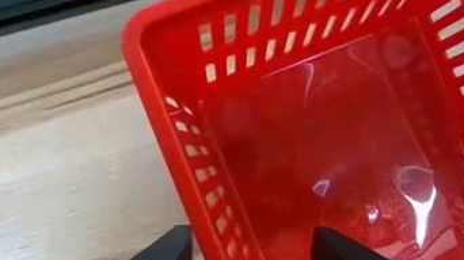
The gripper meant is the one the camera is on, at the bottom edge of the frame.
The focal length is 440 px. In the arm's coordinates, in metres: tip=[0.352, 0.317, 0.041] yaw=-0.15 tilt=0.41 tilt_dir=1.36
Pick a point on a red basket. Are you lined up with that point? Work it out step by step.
Red basket: at (379, 156)
Going straight down, the gripper lands at: (246, 233)
Offset right in the picture ≈ 0.049 m
Offset up in the picture ≈ 0.027 m
Picture right, in the arm's axes = (cos(yaw), sin(yaw)) = (cos(-0.15), sin(-0.15)) = (0.989, -0.149)
Picture up, in the arm's axes = (-sin(yaw), cos(yaw)) = (0.149, 0.989)
Move = offset right × picture right + offset up × picture up = 0.049 × (0.989, -0.149) + 0.027 × (0.149, 0.989) = (0.052, 0.019) m
New position = tip + move = (0.352, 0.317) + (0.052, 0.019) = (0.404, 0.336) m
Distance to move = √(0.052² + 0.019²) = 0.055 m
Lined up (within 0.02 m)? 0.055 ≥ 0.02, so no
